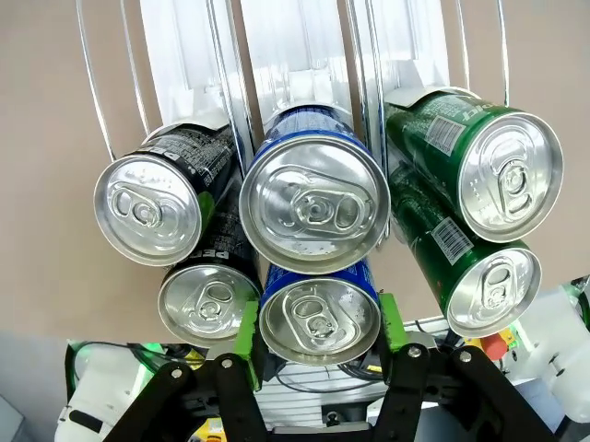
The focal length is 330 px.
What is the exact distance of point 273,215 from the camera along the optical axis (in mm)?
113

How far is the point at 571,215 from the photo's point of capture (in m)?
0.265

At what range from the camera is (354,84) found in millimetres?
216

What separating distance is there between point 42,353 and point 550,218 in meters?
2.816

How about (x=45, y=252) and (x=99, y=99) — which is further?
(x=45, y=252)

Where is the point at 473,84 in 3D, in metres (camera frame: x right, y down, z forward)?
(0.138, -0.108, 0.216)

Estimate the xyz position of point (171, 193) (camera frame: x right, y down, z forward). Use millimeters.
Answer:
(-50, -13, 128)

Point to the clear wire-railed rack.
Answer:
(176, 54)

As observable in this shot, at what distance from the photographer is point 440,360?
100 millimetres

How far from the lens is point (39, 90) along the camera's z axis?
0.711 ft

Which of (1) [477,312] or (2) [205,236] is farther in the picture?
(2) [205,236]

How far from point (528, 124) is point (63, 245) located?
38.3 centimetres

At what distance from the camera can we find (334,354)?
134mm

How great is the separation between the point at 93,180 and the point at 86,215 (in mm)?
40

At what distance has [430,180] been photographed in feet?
0.484

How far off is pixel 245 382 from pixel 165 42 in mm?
220

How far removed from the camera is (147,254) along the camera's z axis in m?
0.139

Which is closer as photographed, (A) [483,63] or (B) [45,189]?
(A) [483,63]

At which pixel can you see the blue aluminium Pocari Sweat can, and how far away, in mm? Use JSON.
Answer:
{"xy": [318, 318], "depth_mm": 129}
